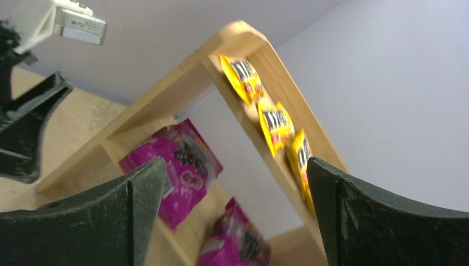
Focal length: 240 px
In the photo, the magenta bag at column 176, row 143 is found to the left of the gripper.
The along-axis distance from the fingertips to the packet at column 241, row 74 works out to 14.4 cm.
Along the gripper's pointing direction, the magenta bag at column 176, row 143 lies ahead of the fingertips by 15.1 cm.
